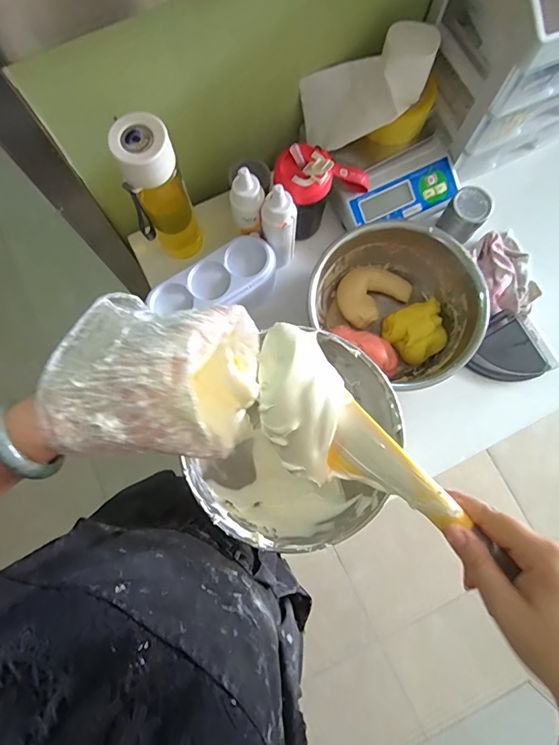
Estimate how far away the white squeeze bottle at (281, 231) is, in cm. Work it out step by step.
Edges: (279, 184), (279, 268)
Actual span: about 12.9 cm
Span in the image = 268 - 184 = 84 px
Focal length: about 420 px
Depth = focal length * actual span / span in the image = 420 * 12.9 / 84 = 64.5 cm
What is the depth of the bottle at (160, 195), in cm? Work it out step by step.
Edges: (131, 112), (180, 260)
Actual span: about 23.2 cm
Span in the image = sqrt((180 - 131)^2 + (260 - 112)^2) = 156 px
Depth = focal length * actual span / span in the image = 420 * 23.2 / 156 = 62.5 cm
